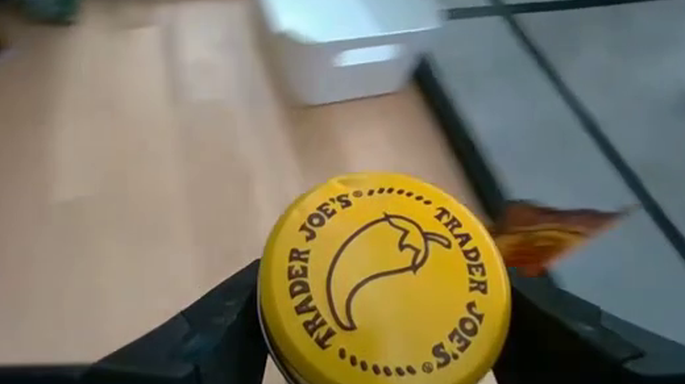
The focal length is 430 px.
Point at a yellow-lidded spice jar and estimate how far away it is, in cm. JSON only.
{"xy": [385, 295], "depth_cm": 7.6}
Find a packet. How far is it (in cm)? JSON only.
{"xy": [552, 236], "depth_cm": 26.1}
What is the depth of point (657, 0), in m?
2.240
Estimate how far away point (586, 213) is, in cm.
24.1
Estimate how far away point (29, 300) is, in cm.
28.6
